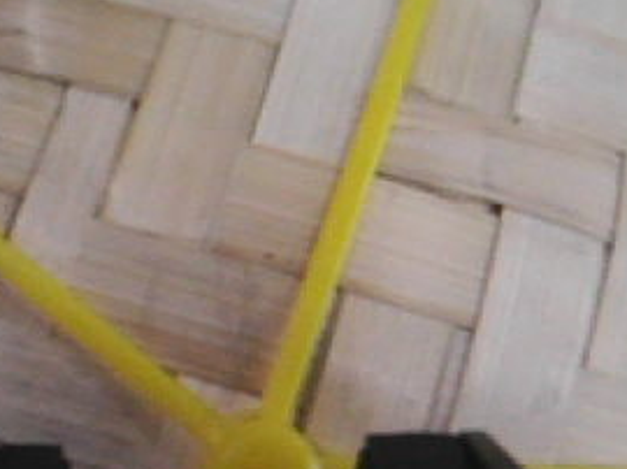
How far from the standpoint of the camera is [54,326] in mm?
141

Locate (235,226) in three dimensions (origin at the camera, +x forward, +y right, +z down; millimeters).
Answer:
(146, -10, -1)

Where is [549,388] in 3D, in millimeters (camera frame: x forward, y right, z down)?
(153, 30, 20)

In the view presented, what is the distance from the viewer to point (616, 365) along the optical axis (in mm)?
157

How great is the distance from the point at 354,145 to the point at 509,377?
0.04 metres

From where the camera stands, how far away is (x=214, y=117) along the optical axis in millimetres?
150

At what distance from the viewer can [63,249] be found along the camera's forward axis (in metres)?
0.14

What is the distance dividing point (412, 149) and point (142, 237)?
0.123 feet

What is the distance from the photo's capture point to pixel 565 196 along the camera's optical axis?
15.8 cm

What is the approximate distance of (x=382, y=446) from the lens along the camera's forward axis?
11.1 centimetres

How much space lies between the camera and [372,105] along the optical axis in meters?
0.15

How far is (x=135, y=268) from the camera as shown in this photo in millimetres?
143

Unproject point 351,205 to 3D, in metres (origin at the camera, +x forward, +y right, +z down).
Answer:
(0.149, 0.005, -0.004)

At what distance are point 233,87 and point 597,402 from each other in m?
0.06

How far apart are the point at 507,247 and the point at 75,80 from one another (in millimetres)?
61

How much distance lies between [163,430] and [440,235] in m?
0.04

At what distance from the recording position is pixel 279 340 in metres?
0.14

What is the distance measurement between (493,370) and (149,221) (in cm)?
4.8
